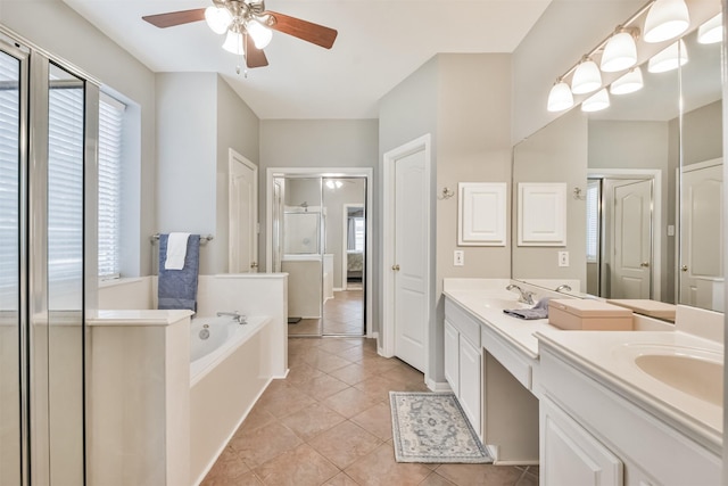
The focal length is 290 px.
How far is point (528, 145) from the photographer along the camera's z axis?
2.09m

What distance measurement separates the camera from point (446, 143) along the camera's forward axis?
2312 mm

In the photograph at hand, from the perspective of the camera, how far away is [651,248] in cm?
117

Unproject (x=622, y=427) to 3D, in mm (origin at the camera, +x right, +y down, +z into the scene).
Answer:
(632, 450, 700)

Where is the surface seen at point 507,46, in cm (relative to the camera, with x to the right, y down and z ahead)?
(111, -151, 220)

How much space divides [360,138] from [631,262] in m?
2.94

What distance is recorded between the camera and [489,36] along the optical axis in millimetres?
2100

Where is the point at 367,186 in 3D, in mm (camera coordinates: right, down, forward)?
(50, -708, 3566)

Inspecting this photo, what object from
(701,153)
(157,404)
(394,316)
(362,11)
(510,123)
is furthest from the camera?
(394,316)

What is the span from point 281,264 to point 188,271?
4.29 ft

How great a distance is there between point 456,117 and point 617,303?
1673 millimetres

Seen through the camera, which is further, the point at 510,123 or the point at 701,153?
the point at 510,123

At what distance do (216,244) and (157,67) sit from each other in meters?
1.57

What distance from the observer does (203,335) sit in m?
2.39

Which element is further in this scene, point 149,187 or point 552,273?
point 149,187

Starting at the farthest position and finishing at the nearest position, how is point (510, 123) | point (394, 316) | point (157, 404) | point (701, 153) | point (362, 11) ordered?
1. point (394, 316)
2. point (510, 123)
3. point (362, 11)
4. point (157, 404)
5. point (701, 153)

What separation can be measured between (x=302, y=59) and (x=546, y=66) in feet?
5.94

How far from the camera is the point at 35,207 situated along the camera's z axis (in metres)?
1.05

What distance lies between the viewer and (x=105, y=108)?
216 centimetres

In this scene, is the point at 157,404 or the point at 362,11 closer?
the point at 157,404

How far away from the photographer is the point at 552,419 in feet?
3.20

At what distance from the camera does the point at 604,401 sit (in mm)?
748

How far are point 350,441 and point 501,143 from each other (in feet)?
7.85
